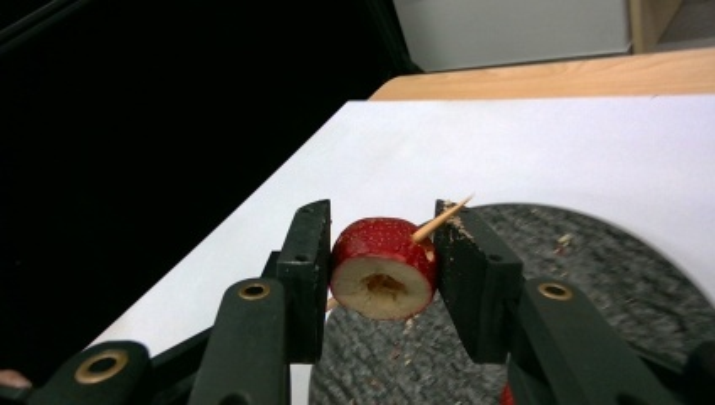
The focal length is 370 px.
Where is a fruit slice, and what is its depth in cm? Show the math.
Location: (383, 282)
Edges: (333, 268), (435, 268)
Size in pixels = 435 - 333 = 102 px
Real size ≈ 2.6 cm
Depth = focal length × real size / size in pixels = 370 × 2.6 / 102 = 9.4 cm
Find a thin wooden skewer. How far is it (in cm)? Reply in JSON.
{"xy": [424, 235], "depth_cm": 9.6}
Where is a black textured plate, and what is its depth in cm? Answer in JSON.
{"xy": [393, 361], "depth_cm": 22.7}
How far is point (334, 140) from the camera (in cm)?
51.9
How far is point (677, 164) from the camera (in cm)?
23.4
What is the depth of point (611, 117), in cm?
28.9
